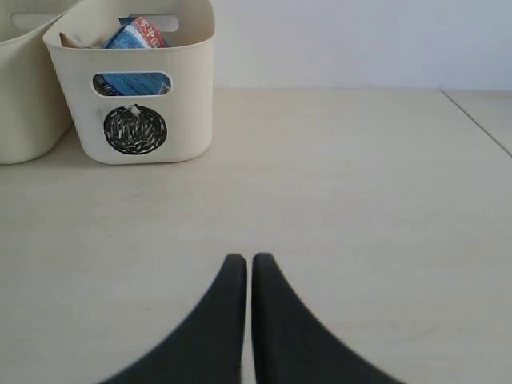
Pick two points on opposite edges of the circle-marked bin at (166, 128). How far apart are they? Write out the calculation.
Actual size ≈ 15.6 cm
Opposite edges: (61, 82), (212, 82)
Size in the image = 212 - 61 = 151 px
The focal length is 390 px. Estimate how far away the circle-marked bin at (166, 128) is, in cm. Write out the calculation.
Distance from the camera = focal length × actual size / size in the image = 390 × 15.6 / 151 = 40.3 cm
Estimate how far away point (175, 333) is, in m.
0.075
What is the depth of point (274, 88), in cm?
66.7
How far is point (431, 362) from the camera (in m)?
0.280
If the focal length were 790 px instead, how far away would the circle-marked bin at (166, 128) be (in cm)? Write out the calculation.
Distance from the camera = focal length × actual size / size in the image = 790 × 15.6 / 151 = 81.6 cm
